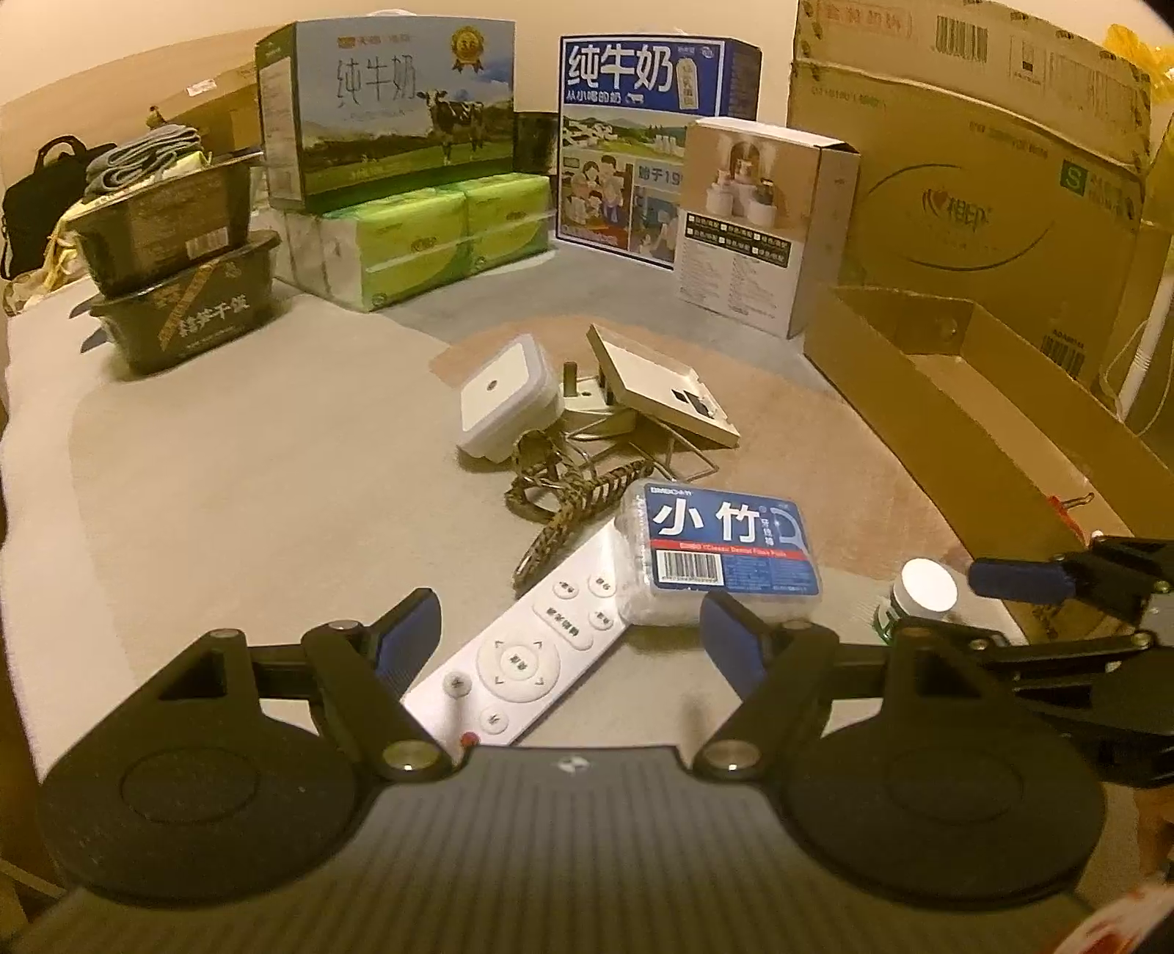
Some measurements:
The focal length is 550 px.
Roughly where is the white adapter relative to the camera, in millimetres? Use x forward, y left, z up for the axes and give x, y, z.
(287, 36, 36)
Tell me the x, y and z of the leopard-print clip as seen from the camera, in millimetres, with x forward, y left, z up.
(258, 3, -16)
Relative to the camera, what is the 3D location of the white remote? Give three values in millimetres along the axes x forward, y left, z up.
(195, 17, -72)
